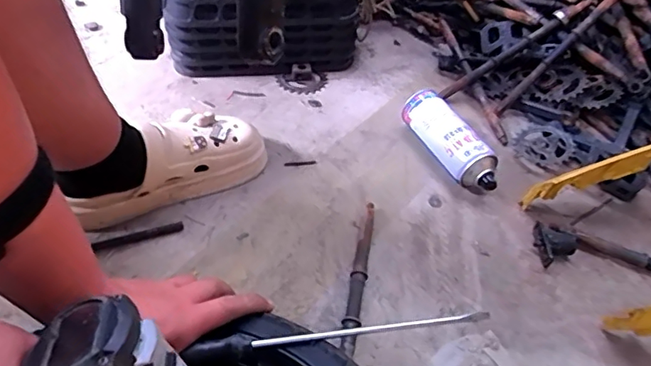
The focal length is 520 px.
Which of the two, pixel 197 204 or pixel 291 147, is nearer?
pixel 197 204

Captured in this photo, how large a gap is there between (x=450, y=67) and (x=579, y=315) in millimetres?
518

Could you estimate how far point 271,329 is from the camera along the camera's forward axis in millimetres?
437

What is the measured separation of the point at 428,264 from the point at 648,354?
0.27 meters

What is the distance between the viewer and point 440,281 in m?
0.65

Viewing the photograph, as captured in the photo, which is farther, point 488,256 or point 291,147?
point 291,147

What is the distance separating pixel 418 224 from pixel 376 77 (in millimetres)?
346

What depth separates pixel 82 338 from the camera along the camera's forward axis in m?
0.26

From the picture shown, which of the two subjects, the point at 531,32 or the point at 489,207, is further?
the point at 531,32

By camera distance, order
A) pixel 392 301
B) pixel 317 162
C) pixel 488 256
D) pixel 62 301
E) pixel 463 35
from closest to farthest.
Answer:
pixel 62 301 → pixel 392 301 → pixel 488 256 → pixel 317 162 → pixel 463 35

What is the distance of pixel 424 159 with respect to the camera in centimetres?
80.9

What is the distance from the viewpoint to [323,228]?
69.3cm

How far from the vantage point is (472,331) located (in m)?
0.60

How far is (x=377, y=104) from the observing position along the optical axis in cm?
91.0

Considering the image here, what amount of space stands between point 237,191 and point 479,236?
1.118 feet

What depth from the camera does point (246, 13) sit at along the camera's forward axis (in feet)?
1.21

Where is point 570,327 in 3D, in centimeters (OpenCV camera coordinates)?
(29.4, 17.3, 62.5)

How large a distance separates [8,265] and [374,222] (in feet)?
1.57

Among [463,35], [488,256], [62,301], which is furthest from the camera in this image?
[463,35]

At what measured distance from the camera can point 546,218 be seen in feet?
2.43

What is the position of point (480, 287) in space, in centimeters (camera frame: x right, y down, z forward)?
(19.2, 13.0, 64.5)

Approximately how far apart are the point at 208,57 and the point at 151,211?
32.7 cm

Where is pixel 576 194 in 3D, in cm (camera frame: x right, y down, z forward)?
(38.0, 1.7, 78.8)
